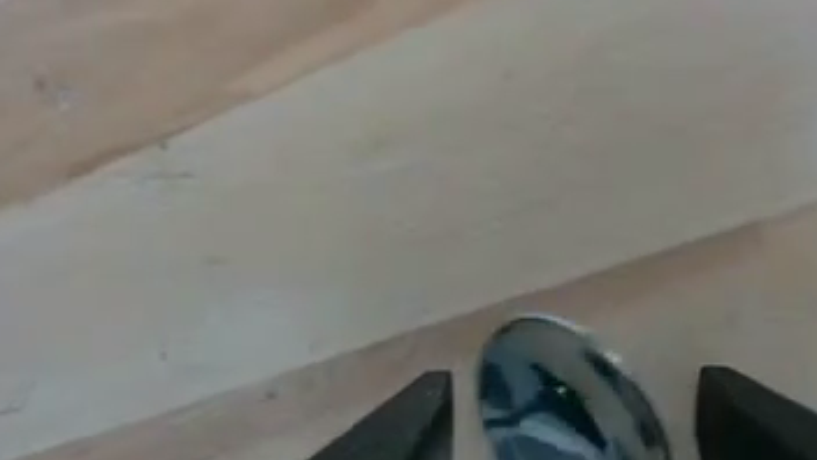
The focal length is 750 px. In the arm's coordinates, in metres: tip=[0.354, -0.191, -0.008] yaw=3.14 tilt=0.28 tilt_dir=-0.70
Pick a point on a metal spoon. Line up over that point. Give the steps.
Metal spoon: pixel (569, 451)
Going straight down, the gripper lands at: (577, 398)
Gap right in the picture ≈ 0.000 m
Gap up in the picture ≈ -0.007 m
Picture right, in the arm's axes = (cos(yaw), sin(yaw)) = (cos(3.14), sin(3.14)) = (-1.000, 0.002)
Picture up, in the arm's axes = (-sin(yaw), cos(yaw)) = (-0.002, -1.000)
Move = gap right · picture right + gap up · picture up = 0.000 · (-1.000, 0.002) + (-0.007) · (-0.002, -1.000) = (0.000, 0.007) m
Target = tip + move = (0.354, -0.191) + (0.000, 0.007) = (0.354, -0.184) m
Length of the move = √(0.000² + 0.007²) = 0.007 m
Lined up before moving (within 0.02 m)? 0.007 < 0.02, so yes
